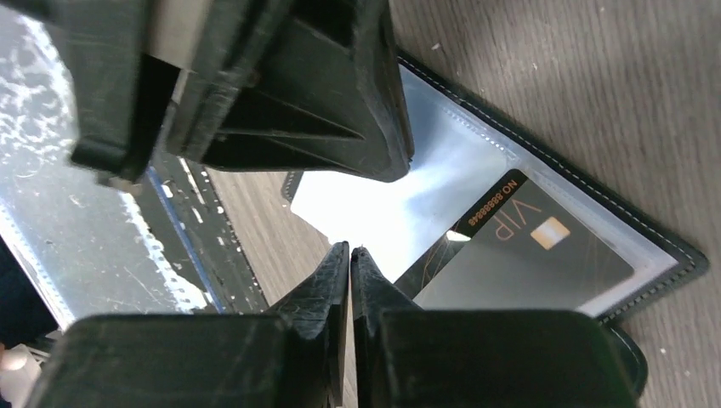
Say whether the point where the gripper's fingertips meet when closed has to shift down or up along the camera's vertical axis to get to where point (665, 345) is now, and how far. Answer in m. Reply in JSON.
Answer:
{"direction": "down", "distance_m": 0.035}

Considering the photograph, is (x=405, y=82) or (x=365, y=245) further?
(x=365, y=245)

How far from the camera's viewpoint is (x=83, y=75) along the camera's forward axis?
0.061 metres

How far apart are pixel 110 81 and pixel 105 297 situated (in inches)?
18.85

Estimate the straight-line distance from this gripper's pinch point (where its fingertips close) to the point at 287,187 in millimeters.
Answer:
79

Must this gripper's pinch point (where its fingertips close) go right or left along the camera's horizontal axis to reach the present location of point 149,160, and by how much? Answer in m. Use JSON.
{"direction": "left", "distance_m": 0.049}

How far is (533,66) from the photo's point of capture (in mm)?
128

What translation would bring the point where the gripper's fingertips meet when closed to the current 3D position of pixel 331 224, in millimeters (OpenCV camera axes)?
(-11, -9, 52)

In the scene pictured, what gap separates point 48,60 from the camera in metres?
0.287

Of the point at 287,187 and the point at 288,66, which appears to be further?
the point at 287,187

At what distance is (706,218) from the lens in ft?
0.393

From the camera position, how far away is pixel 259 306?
27.9cm

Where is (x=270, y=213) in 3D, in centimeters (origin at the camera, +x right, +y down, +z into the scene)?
(-5.3, 0.3, 23.0)

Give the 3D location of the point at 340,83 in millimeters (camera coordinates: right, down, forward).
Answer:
(-4, -31, 91)

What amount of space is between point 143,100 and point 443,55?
0.349ft

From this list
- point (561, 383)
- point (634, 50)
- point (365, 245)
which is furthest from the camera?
point (365, 245)

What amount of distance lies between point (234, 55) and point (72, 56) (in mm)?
25

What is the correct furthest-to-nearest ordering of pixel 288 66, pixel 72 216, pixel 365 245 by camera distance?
pixel 72 216 > pixel 365 245 > pixel 288 66

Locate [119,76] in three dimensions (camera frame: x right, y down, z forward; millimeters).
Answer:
(-40, -22, 61)

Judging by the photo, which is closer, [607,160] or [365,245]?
[607,160]

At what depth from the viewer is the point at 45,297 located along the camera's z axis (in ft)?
1.934

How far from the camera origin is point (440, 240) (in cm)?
16.3

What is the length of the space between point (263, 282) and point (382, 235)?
0.122 metres

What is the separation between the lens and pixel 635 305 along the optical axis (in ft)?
0.453

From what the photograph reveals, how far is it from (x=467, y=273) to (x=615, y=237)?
5.6 cm

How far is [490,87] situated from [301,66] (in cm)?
8.2

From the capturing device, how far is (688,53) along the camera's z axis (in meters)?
0.107
